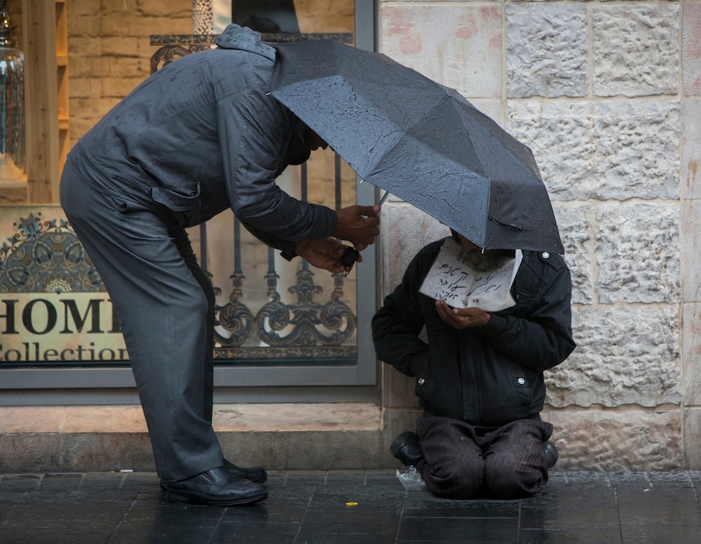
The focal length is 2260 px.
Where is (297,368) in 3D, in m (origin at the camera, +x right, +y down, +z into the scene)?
(-0.26, 0.46, 10.95)

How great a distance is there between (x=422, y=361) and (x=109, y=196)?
1.76 meters

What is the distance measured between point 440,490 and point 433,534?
0.90 m

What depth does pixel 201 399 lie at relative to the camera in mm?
8758

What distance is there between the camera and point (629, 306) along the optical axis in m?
9.98

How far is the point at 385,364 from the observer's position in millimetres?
10187

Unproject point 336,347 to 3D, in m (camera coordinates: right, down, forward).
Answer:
(-0.07, 0.37, 10.97)

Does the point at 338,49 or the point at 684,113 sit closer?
the point at 338,49

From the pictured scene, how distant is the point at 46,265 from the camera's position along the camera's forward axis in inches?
439

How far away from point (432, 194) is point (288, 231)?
37.2 inches

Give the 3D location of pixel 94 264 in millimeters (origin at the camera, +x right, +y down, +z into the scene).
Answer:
(-985, -30, 8719)

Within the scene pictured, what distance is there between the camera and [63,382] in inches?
433

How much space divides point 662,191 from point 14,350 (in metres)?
3.35

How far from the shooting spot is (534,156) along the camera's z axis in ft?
32.5

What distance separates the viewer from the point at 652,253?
9906 millimetres

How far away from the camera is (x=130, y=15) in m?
10.9

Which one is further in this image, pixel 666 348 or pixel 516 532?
pixel 666 348

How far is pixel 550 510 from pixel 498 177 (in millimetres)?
1697

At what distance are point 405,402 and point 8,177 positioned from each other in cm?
242

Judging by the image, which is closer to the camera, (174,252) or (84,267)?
(174,252)

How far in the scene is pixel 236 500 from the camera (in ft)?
28.5
